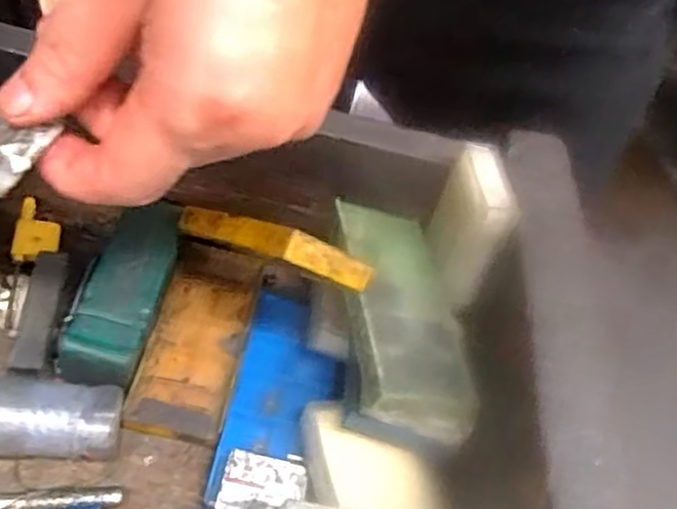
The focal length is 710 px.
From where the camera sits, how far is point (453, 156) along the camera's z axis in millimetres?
284

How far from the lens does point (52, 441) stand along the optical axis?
0.815 feet

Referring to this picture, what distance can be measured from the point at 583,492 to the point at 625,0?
1.049 ft

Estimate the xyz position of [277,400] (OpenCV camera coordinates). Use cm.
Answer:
(-2.5, 5.9, 28.7)

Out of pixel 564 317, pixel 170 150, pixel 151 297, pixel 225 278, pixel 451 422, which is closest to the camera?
pixel 170 150

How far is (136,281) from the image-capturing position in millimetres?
286

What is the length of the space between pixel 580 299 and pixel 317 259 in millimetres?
87

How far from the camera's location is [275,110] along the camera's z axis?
20.8 cm

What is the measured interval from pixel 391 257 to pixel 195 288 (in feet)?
0.296

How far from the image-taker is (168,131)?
0.652ft

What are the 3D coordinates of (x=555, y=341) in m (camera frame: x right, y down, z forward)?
(0.067, 0.027, 0.220)

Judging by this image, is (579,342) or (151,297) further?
(151,297)

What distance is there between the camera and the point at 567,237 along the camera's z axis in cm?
24.8

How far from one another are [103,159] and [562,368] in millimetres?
152

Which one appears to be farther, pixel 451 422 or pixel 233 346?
pixel 233 346

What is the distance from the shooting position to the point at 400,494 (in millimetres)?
248

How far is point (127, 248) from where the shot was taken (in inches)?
11.53

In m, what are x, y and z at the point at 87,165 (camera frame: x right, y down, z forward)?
(-0.078, -0.028, 0.222)

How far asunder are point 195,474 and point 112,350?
2.23 inches

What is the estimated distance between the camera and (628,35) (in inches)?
16.79

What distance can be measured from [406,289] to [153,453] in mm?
114

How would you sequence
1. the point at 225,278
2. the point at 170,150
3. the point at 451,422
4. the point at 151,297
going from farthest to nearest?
the point at 225,278 → the point at 151,297 → the point at 451,422 → the point at 170,150

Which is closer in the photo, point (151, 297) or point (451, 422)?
point (451, 422)
